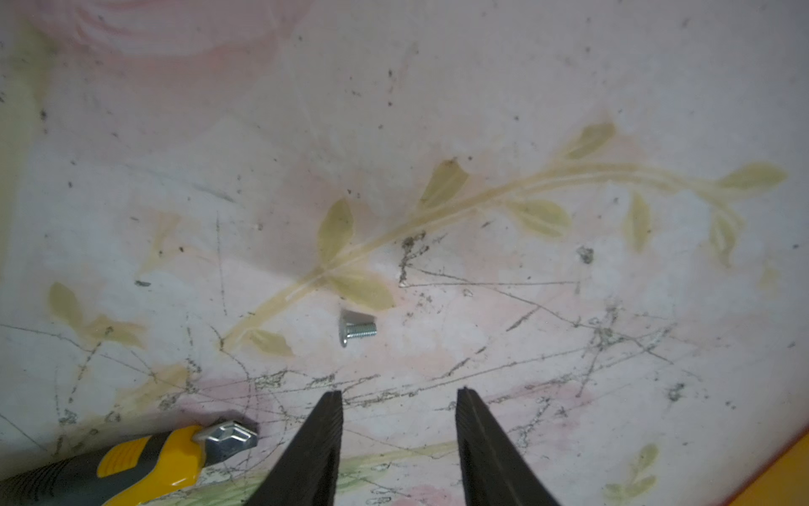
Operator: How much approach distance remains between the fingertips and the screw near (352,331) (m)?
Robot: ~0.037 meters
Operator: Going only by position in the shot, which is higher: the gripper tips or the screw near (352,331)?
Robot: the screw near (352,331)
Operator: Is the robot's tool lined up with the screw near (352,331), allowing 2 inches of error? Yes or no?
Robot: yes
